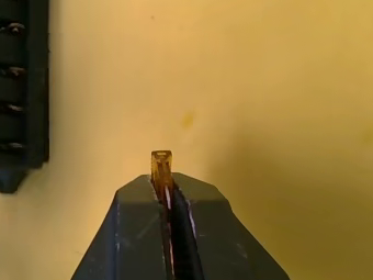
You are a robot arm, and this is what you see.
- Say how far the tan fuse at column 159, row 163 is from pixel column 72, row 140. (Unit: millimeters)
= 63
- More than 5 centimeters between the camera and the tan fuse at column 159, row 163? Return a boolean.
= true
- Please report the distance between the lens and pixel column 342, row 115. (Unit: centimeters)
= 8.8
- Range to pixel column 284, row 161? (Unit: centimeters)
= 9.4
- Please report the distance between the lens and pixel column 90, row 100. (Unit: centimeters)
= 14.6
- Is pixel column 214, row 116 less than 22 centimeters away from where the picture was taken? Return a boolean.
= true
